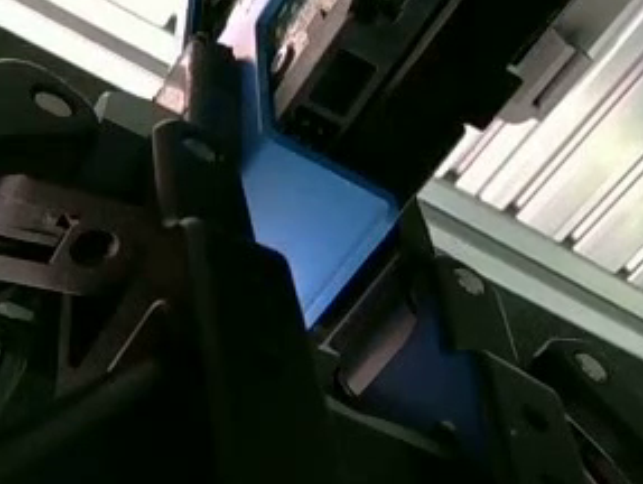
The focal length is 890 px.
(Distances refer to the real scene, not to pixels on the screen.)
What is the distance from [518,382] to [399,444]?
0.020 meters

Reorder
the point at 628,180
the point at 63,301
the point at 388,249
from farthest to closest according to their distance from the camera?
1. the point at 628,180
2. the point at 388,249
3. the point at 63,301

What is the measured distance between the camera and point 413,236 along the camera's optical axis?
137mm

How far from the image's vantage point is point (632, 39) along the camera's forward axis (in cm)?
42.1

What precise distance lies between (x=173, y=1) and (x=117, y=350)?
317mm

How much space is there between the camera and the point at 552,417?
0.102 m

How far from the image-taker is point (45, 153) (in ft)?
0.330

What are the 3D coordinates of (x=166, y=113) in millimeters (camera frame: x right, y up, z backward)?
(-23, 19, -127)

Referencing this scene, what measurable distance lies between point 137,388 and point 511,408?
0.140 feet

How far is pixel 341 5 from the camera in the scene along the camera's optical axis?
124mm

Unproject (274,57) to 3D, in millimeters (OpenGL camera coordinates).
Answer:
(-8, 30, -143)

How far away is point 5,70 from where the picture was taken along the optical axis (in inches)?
4.13

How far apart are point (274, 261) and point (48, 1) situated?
13.06 inches

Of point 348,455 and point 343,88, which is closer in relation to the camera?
point 348,455

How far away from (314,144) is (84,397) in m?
0.064

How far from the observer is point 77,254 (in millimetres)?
107

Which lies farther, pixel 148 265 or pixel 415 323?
pixel 415 323

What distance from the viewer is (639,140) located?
0.453 meters

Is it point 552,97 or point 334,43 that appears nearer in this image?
point 334,43

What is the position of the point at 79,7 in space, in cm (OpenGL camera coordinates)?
(-10.9, 10.6, -38.7)

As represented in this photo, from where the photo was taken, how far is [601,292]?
1.666 ft

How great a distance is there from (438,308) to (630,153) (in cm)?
36.7

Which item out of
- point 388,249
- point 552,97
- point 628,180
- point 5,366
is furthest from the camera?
point 5,366
